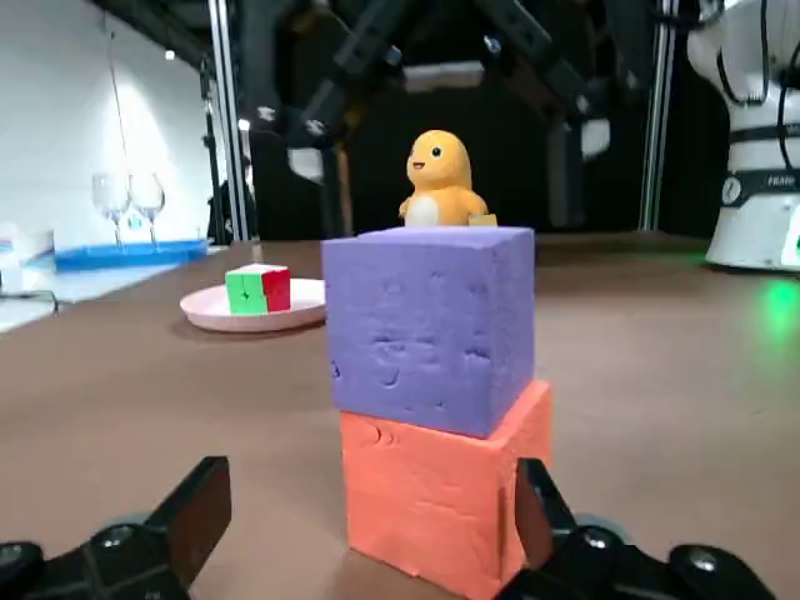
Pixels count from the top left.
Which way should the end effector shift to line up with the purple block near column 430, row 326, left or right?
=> right
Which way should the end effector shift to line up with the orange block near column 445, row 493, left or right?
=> right
